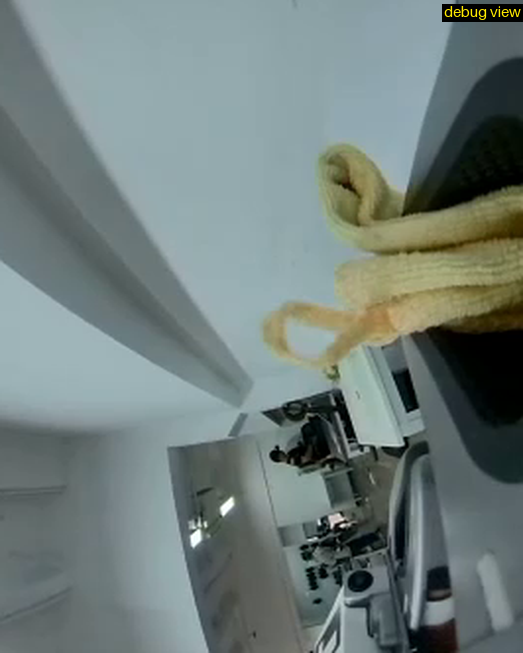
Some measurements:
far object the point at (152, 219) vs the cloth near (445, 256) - the point at (152, 219)
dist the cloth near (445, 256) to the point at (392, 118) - 544 millimeters
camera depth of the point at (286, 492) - 5875 millimeters
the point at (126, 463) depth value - 2318 millimeters
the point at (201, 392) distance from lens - 1456 millimeters
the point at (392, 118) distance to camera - 441 millimeters
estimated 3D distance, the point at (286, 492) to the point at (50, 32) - 6833 millimeters
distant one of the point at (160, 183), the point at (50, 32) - the point at (160, 183)
